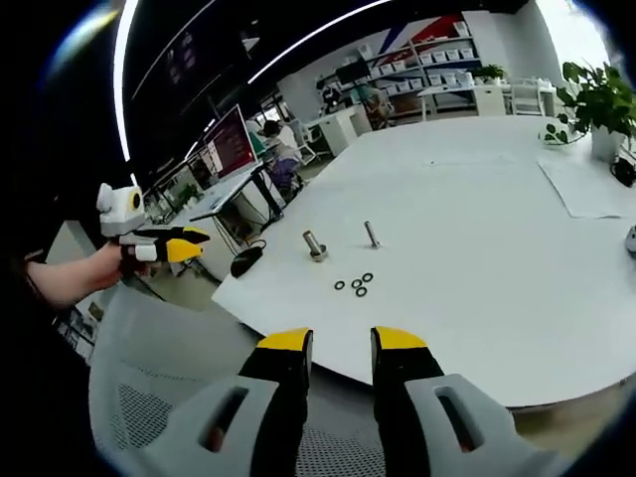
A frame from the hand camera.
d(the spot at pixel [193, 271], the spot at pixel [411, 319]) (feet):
10.6
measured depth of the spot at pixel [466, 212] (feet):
1.1
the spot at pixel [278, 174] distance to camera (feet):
9.3
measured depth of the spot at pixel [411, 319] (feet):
0.8
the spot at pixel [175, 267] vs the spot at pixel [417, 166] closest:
spot at pixel [417, 166]
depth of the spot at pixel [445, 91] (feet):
7.1
